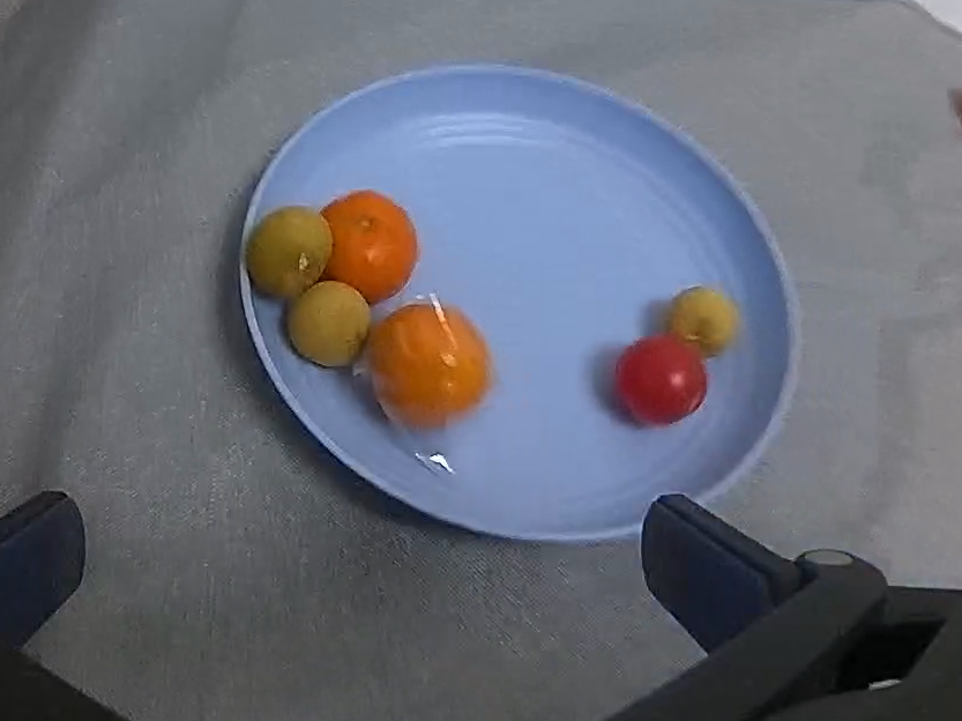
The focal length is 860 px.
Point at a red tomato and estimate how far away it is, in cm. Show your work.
Position in the image: (658, 370)
Opposite edges: (641, 339), (678, 419)
Span in the image = √((678 − 641)² + (419 − 339)²) = 88 px
Physical span ≈ 2.9 cm
Distance = focal length × physical span / span in the image = 860 × 2.9 / 88 = 28.3 cm
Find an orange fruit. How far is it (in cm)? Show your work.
Position in the image: (377, 239)
Opposite edges: (369, 190), (372, 301)
Span in the image = √((372 − 369)² + (301 − 190)²) = 111 px
Physical span ≈ 3.8 cm
Distance = focal length × physical span / span in the image = 860 × 3.8 / 111 = 29.4 cm
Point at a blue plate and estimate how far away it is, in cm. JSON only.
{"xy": [562, 208], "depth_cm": 32.7}
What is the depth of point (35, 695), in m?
0.067
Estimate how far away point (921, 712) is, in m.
0.058
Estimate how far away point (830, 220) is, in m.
0.349
